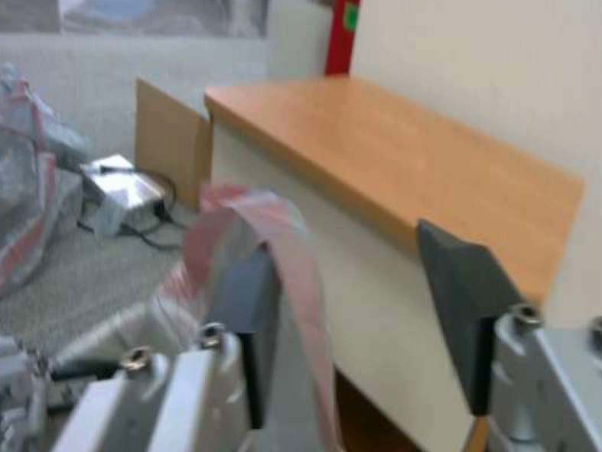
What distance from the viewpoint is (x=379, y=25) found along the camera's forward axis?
0.676 metres

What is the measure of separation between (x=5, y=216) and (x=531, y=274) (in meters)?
0.965

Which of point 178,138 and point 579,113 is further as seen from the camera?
point 178,138

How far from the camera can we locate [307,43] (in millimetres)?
1056

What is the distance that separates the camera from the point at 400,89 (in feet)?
2.202

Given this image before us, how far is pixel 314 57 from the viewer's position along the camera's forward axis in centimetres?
106.5

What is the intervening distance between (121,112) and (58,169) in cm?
70.3

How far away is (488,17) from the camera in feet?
1.824

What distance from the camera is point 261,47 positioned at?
2900 mm

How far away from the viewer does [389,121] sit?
1.729ft

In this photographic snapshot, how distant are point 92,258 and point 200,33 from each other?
7.529 ft

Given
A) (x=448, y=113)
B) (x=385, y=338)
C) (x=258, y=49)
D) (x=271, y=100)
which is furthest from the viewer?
(x=258, y=49)

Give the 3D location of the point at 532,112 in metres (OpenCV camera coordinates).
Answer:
(0.356, -0.131, 0.545)

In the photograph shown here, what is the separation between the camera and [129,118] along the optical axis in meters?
1.545

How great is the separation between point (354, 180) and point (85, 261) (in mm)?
766

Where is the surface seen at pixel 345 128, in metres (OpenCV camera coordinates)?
(0.057, -0.092, 0.470)

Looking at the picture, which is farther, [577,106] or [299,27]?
[299,27]

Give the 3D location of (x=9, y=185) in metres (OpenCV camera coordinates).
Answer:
(-0.644, -0.068, 0.858)

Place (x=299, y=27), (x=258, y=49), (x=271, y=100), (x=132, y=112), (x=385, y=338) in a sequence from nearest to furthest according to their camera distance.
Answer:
(x=385, y=338)
(x=271, y=100)
(x=299, y=27)
(x=132, y=112)
(x=258, y=49)

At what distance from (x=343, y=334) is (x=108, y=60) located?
6.774 ft

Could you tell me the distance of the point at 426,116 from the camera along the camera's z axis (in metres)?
0.584

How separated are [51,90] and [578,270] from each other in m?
1.880
